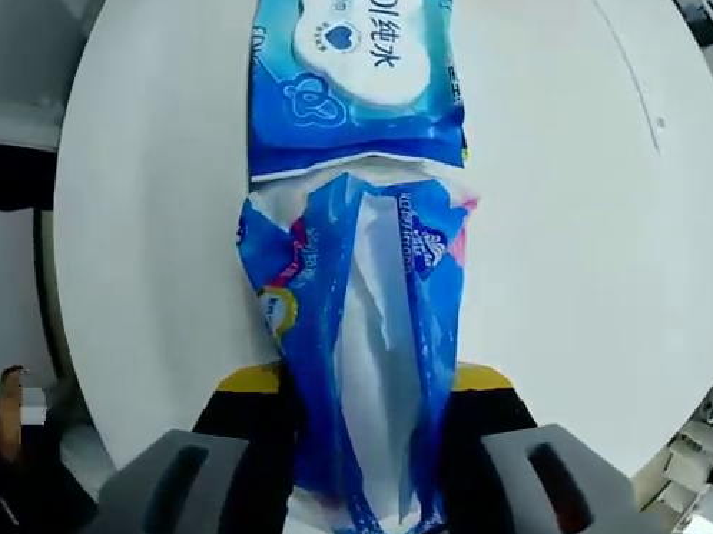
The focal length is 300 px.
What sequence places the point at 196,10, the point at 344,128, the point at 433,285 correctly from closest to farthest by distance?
the point at 433,285 → the point at 344,128 → the point at 196,10

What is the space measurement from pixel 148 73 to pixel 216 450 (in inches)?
9.20

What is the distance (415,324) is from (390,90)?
0.110 m

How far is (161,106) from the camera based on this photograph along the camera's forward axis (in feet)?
0.490

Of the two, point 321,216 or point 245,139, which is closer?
point 321,216

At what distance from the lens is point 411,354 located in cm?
7.7

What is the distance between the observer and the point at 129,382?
0.525ft

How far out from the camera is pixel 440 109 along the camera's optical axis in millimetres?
128

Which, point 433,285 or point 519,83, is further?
point 519,83

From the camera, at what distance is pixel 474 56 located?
16.0cm

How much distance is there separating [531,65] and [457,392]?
0.756ft

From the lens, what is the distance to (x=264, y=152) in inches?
4.71

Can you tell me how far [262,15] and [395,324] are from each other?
0.561 ft

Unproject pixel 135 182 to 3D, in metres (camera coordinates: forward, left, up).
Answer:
(0.152, 0.145, 0.050)

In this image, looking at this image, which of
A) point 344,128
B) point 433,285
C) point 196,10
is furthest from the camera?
point 196,10

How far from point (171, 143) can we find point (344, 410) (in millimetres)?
178

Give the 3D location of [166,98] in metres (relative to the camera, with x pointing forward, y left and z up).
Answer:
(0.149, 0.129, 0.108)

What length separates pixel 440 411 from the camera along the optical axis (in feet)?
0.246

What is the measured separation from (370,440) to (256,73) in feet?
0.503

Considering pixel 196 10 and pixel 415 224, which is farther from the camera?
pixel 196 10

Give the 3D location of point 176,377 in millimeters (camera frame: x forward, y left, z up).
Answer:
(162, 116, -75)

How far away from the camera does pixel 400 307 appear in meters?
0.078

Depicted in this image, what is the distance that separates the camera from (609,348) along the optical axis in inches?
7.16
